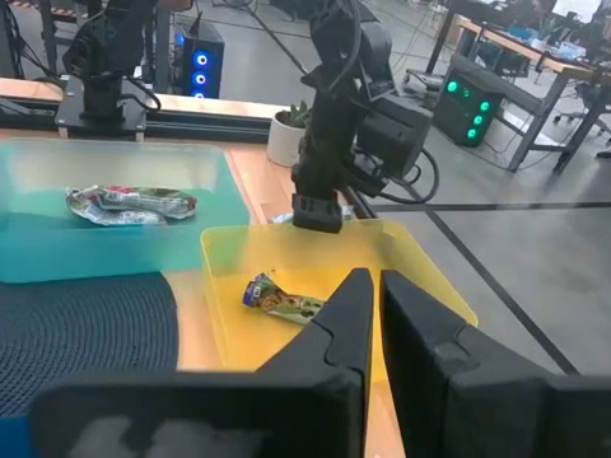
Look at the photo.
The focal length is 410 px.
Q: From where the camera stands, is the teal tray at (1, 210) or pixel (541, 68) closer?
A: The teal tray at (1, 210).
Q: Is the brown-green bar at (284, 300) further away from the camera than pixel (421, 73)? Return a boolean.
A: False
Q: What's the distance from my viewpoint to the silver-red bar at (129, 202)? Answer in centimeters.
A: 50.0 cm.
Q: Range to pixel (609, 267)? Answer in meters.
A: 2.392 m.
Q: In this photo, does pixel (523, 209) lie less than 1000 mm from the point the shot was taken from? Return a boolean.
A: False
